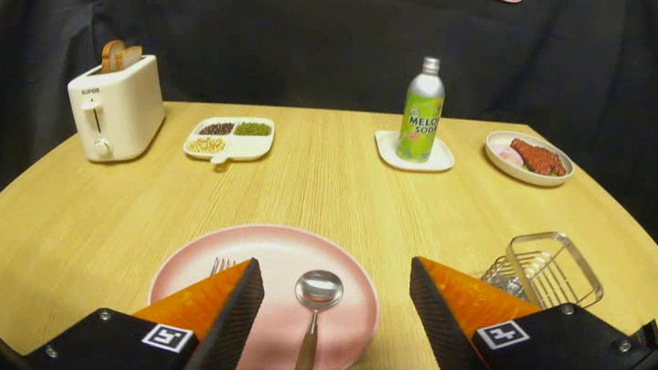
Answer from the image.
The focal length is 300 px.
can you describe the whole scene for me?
a light wood table is set up in front of a dark backdrop, with a toaster holding bread, a sectioned tray of small grains or beans, a drink bottle and a plate of food toward the back. closer in there's a pink plate with cutlery and a metal wire basket. two black and orange gripper fingers reach in from the bottom.
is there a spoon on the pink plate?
yes, a spoon is lying on the pink plate.
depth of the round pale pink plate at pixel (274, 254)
318 mm
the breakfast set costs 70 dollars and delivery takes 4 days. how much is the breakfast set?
70 dollars
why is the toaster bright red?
it's not red, it's white or cream.
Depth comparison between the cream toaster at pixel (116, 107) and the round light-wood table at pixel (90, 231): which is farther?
the cream toaster
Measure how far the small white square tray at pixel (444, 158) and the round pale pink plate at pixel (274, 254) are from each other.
356 mm
